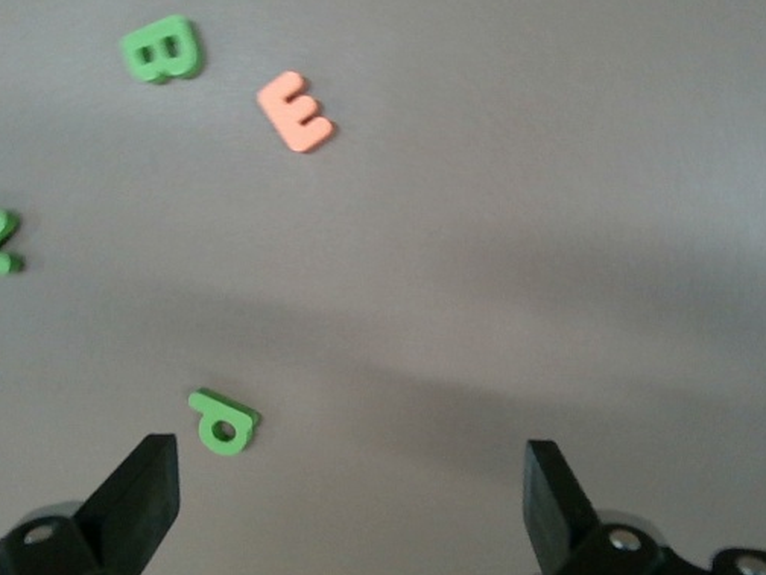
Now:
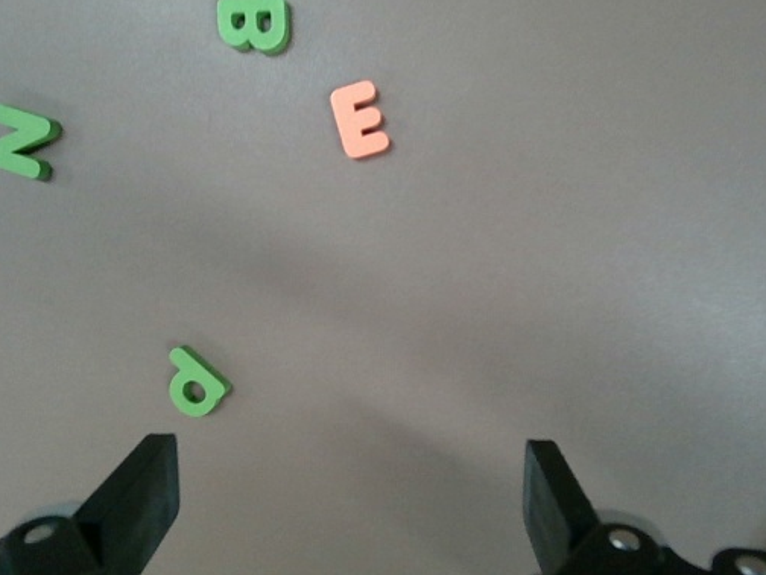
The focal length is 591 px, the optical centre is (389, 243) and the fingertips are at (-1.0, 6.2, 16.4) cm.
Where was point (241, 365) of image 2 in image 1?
[261, 391]
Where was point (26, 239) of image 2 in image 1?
[21, 333]
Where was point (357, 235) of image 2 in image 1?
[331, 226]
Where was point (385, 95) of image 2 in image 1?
[312, 79]
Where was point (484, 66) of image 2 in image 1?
[401, 18]
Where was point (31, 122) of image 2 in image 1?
out of view
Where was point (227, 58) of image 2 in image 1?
[149, 95]
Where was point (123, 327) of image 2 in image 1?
[138, 389]
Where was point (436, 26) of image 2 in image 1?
out of view
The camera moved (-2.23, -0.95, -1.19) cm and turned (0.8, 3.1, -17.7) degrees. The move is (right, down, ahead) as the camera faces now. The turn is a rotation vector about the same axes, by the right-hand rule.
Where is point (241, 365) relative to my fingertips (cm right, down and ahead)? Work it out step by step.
In image 1: (261, 391)
Lens distortion: small
With the camera's turn undone = (261, 391) rotated by (-0.8, -3.1, 17.7) degrees = (186, 350)
Disparity in x = 186 - 241 = -55 px
Pixels from centre = 186 - 389 = -203 px
Depth = (focal length · move right - pixels from centre · move ahead) / disparity = (591 · (-2.23) - (-203) · (-1.19)) / (-55) = (-1317.93 - 241.57) / (-55) = -1559.5 / (-55) = 28.4 cm
Right of the camera = (x - centre x) · depth / focal length = (241 - 389) · 28.4 / 591 = -7.1 cm
Down from the camera = (y - centre y) · depth / focal length = (365 - 243) · 28.4 / 591 = 5.9 cm
From the fingertips = (right, down, depth) - fingertips = (-7.1, 5.9, 28.4) - (-1.0, 6.2, 16.4) = (-6.1, -0.3, 12.0) cm
Would closing now pinch that exact spot? no
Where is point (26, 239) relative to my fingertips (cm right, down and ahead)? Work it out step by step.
In image 1: (21, 333)
Lens distortion: small
With the camera's turn undone = (21, 333) rotated by (-0.8, -3.1, 17.7) degrees = (-37, 219)
Disparity in x = -37 - 26 = -63 px
Pixels from centre = -37 - 389 = -426 px
Depth = (focal length · move right - pixels from centre · move ahead) / disparity = (591 · (-2.23) - (-426) · (-1.19)) / (-63) = (-1317.93 - 506.94) / (-63) = -1824.87 / (-63) = 29.0 cm
Right of the camera ≈ -18.0 cm
Down from the camera ≈ -0.2 cm
From the fingertips = (right, down, depth) - fingertips = (-18.0, -0.2, 29.0) - (-1.0, 6.2, 16.4) = (-17.0, -6.4, 12.6) cm
Would closing now pinch that exact spot? no
